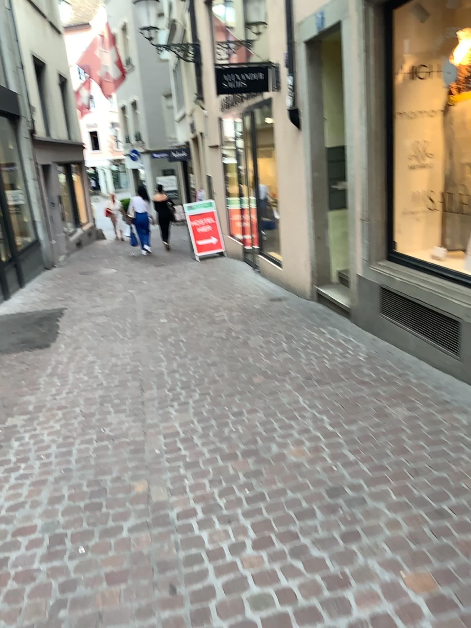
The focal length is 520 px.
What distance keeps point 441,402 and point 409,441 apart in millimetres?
647

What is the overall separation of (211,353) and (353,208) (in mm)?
1778

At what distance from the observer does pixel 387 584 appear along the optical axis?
190 centimetres

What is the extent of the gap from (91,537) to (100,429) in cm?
113

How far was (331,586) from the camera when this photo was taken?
1922 millimetres

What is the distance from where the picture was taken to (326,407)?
3.40 meters

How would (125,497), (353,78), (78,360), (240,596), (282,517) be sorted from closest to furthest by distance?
(240,596)
(282,517)
(125,497)
(353,78)
(78,360)

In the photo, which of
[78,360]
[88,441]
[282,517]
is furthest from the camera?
[78,360]

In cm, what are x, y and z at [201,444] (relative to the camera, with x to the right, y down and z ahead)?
(-20, 81, 309)

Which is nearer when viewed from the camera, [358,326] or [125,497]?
[125,497]

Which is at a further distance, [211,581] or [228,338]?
[228,338]

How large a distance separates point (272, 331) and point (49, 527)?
284 cm

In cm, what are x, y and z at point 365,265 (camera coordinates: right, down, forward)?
(115, -37, 460)

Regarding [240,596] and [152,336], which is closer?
[240,596]

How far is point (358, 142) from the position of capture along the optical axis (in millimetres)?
4344

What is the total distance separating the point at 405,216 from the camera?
4617 mm

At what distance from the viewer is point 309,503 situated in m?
2.44

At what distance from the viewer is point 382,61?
13.8 feet

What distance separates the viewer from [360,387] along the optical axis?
3.62m

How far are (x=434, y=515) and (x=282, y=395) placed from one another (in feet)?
5.01

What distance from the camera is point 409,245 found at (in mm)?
4664

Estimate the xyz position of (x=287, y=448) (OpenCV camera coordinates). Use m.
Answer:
(0.29, 0.79, 2.92)

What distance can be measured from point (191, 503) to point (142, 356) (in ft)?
7.23
